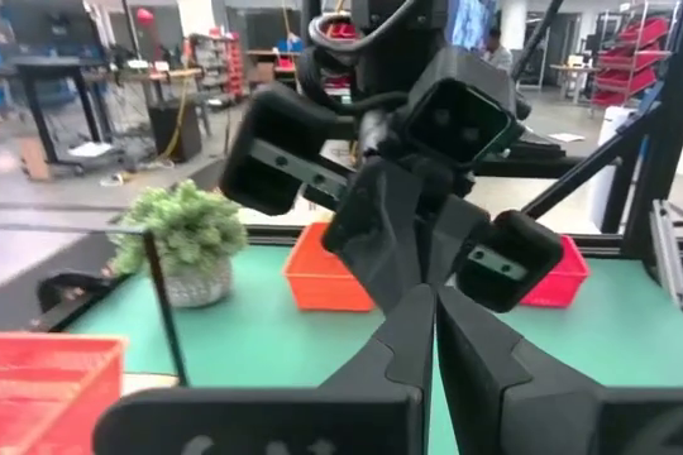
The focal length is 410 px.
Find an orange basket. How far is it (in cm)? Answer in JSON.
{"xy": [55, 372], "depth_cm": 30.2}
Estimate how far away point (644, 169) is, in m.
0.561
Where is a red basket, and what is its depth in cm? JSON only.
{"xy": [554, 291], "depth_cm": 49.6}
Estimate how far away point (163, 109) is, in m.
3.458
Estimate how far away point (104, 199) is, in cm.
288.6
